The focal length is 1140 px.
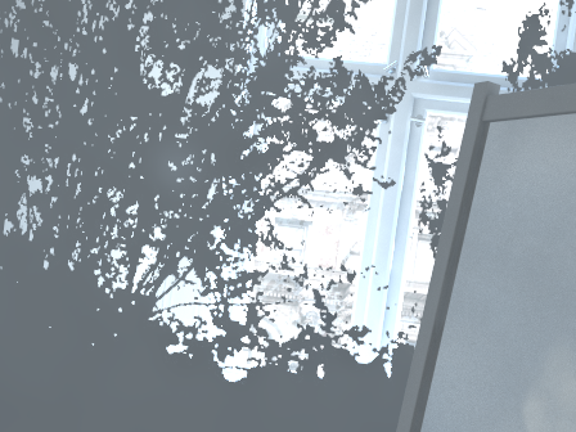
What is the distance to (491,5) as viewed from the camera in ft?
12.3

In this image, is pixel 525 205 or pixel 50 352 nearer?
pixel 525 205

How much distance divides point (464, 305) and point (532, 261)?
17cm

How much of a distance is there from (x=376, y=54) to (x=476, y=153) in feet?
6.76

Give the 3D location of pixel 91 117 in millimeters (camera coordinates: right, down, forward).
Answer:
(-564, -280, 3324)

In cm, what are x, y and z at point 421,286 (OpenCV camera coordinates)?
(44, 23, 374)

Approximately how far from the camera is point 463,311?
1.73 m

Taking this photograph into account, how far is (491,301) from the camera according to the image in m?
1.67

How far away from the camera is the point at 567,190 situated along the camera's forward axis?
5.16 feet

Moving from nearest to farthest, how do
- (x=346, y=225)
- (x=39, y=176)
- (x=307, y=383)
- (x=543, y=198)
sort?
(x=543, y=198)
(x=307, y=383)
(x=39, y=176)
(x=346, y=225)

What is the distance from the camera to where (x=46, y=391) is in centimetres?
330

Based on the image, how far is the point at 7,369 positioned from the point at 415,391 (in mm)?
1867

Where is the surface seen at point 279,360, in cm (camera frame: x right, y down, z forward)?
(-2, 40, 316)

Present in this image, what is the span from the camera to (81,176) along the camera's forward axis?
3.32m

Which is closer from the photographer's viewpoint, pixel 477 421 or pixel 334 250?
pixel 477 421

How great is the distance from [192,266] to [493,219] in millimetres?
1622

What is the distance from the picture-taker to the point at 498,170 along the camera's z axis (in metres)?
1.74

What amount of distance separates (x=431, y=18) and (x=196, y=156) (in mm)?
1006

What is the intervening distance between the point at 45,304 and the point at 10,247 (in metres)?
0.20

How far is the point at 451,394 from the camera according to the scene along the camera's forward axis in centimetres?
171

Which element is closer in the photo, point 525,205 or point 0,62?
point 525,205

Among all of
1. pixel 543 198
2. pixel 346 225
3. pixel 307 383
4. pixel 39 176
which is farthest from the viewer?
pixel 346 225

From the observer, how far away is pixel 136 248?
129 inches
